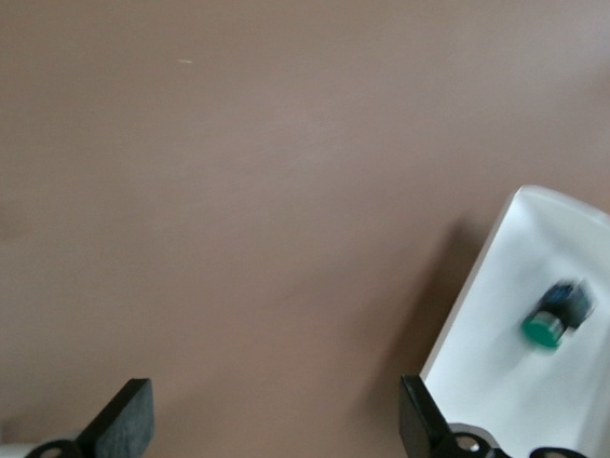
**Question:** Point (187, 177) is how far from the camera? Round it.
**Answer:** 0.40m

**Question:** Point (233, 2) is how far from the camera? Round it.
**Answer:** 0.43m

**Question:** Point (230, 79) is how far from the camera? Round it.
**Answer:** 0.42m

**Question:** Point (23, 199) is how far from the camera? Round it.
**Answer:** 0.35m

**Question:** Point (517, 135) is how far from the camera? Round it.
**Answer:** 0.56m

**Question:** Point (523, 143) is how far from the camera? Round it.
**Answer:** 0.56m

